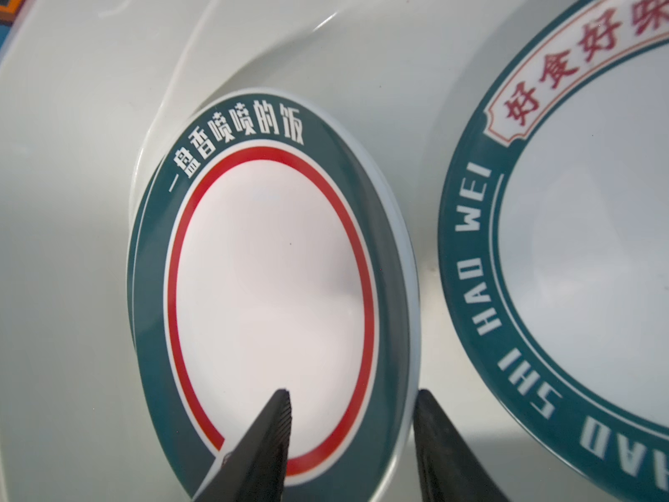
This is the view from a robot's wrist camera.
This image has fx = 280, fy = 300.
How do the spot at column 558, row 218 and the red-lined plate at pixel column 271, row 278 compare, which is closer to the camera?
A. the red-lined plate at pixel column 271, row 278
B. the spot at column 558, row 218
B. the spot at column 558, row 218
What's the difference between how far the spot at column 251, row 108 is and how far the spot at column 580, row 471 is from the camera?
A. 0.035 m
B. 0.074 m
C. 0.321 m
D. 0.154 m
A. 0.035 m
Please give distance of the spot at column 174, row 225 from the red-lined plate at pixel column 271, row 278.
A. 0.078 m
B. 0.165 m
A. 0.078 m
